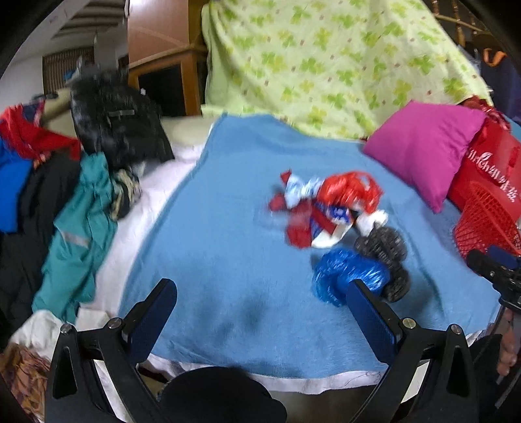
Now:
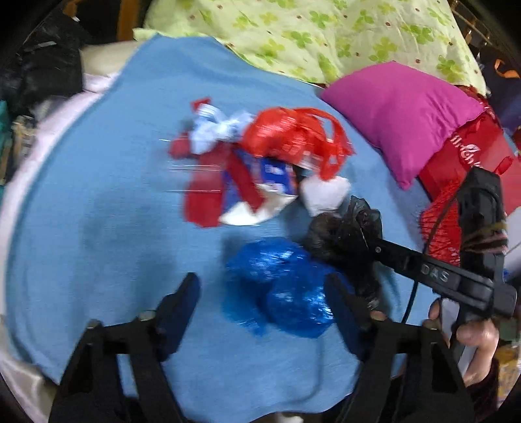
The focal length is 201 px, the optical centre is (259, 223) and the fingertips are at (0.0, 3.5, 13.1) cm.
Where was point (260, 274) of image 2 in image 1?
[332, 270]
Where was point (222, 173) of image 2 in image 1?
[308, 216]
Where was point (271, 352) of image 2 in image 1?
[345, 316]
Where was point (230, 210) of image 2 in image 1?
[316, 236]
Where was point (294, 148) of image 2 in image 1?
[347, 198]
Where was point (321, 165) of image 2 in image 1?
[365, 205]
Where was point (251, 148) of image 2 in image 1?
[323, 201]
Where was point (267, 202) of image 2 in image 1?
[337, 229]
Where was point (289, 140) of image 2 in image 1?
[344, 194]
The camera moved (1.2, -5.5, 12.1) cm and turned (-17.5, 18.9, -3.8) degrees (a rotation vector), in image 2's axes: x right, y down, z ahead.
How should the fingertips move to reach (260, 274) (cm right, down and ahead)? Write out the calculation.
In image 1: (332, 270)
Lens distortion: small
Corrected for the turn = (332, 270) rotated by (17.5, -18.9, 3.8) degrees = (260, 209)
Parallax in y = 209 − 274 = -65 px
Pixels from centre = 209 − 223 = -14 px
Depth = (focal length × move down − pixels from centre × move ahead) ÷ parallax = (201 × (-5.5) − (-14) × 12.1) ÷ (-65) = (-1105.5 − (-169.4)) ÷ (-65) = -936.1 ÷ (-65) = 14.4 cm
Right of the camera = (x − centre x) × depth ÷ focal length = (260 − 259) × 14.4 ÷ 201 = 0.1 cm
Down from the camera = (y − centre y) × depth ÷ focal length = (274 − 223) × 14.4 ÷ 201 = 3.7 cm
From the fingertips = (right, down, depth) − fingertips = (0.1, 3.7, 14.4) − (0.0, 3.5, 13.1) = (0.1, 0.2, 1.3) cm
Is that point where the fingertips would close? maybe
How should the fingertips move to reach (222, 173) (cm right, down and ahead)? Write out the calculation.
In image 1: (308, 216)
Lens distortion: too large to triangulate
Depth by eye ≈ 19.5 cm
Right of the camera ≈ -3.7 cm
Down from the camera ≈ -5.0 cm
From the fingertips = (right, down, depth) − fingertips = (-3.7, -5.0, 19.5) − (0.0, 3.5, 13.1) = (-3.7, -8.5, 6.4) cm
Is that point where the fingertips would close? no
